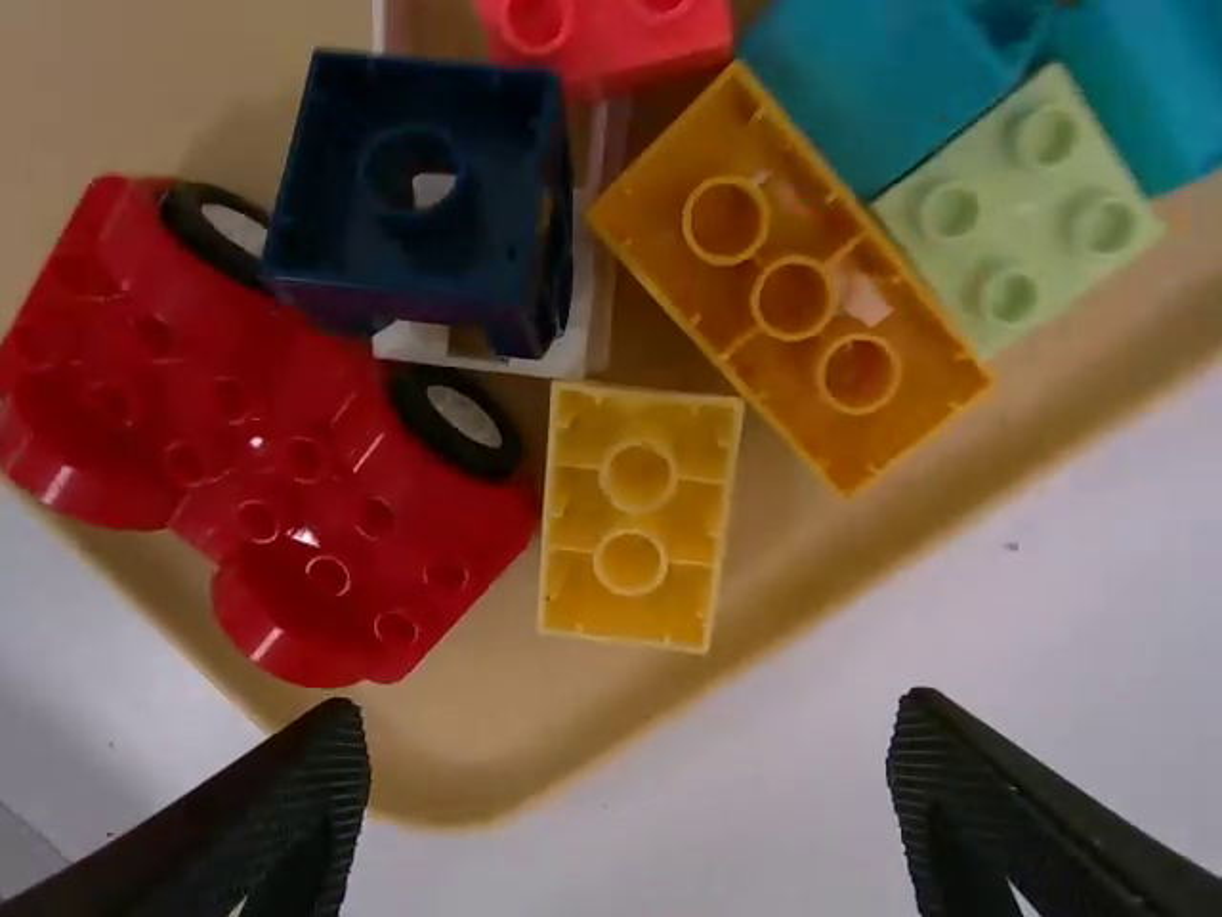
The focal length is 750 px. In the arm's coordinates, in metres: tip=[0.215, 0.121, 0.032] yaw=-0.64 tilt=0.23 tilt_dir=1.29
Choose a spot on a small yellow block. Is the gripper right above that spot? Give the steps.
Small yellow block: pixel (638, 514)
Spot straight below the gripper: (649, 601)
Offset right in the picture: about -0.002 m
Offset up in the picture: about 0.016 m
Picture right, in the arm's axes = (cos(yaw), sin(yaw)) = (cos(-0.64), sin(-0.64)) = (0.802, -0.597)
Picture up, in the arm's axes = (-sin(yaw), cos(yaw)) = (0.597, 0.802)
Move = offset right * picture right + offset up * picture up = -0.002 * (0.802, -0.597) + 0.016 * (0.597, 0.802) = (0.008, 0.014) m
New position = tip + move = (0.215, 0.121) + (0.008, 0.014) = (0.223, 0.135) m
Length of the move = sqrt(0.008^2 + 0.014^2) = 0.016 m
Lined up (within 0.02 m)? 0.016 < 0.02, so yes
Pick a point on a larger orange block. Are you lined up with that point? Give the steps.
Larger orange block: pixel (800, 251)
Spot straight below the gripper: (649, 601)
Offset right in the picture: about 0.024 m
Offset up in the picture: about 0.062 m
Picture right, in the arm's axes = (cos(yaw), sin(yaw)) = (cos(-0.64), sin(-0.64)) = (0.802, -0.597)
Picture up, in the arm's axes = (-sin(yaw), cos(yaw)) = (0.597, 0.802)
Move = offset right * picture right + offset up * picture up = 0.024 * (0.802, -0.597) + 0.062 * (0.597, 0.802) = (0.056, 0.035) m
New position = tip + move = (0.215, 0.121) + (0.056, 0.035) = (0.271, 0.156) m
Length of the move = sqrt(0.056^2 + 0.035^2) = 0.066 m
Lined up (within 0.02 m)? 0.066 >= 0.02, so no
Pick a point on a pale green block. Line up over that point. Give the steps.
Pale green block: pixel (1041, 184)
Spot straight below the gripper: (649, 601)
Offset right in the picture: about 0.058 m
Offset up in the picture: about 0.071 m
Picture right, in the arm's axes = (cos(yaw), sin(yaw)) = (cos(-0.64), sin(-0.64)) = (0.802, -0.597)
Picture up, in the arm's axes = (-sin(yaw), cos(yaw)) = (0.597, 0.802)
Move = offset right * picture right + offset up * picture up = 0.058 * (0.802, -0.597) + 0.071 * (0.597, 0.802) = (0.089, 0.022) m
New position = tip + move = (0.215, 0.121) + (0.089, 0.022) = (0.304, 0.143) m
Length of the move = sqrt(0.089^2 + 0.022^2) = 0.092 m
Lined up to begin with (within 0.02 m)? 0.092 >= 0.02, so no
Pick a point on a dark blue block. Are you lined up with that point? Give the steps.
Dark blue block: pixel (342, 285)
Spot straight below the gripper: (649, 601)
Offset right in the picture: about -0.037 m
Offset up in the picture: about 0.056 m
Picture right, in the arm's axes = (cos(yaw), sin(yaw)) = (cos(-0.64), sin(-0.64)) = (0.802, -0.597)
Picture up, in the arm's axes = (-sin(yaw), cos(yaw)) = (0.597, 0.802)
Move = offset right * picture right + offset up * picture up = -0.037 * (0.802, -0.597) + 0.056 * (0.597, 0.802) = (0.004, 0.067) m
New position = tip + move = (0.215, 0.121) + (0.004, 0.067) = (0.219, 0.188) m
Length of the move = sqrt(0.004^2 + 0.067^2) = 0.067 m
Lined up (within 0.02 m)? 0.067 >= 0.02, so no
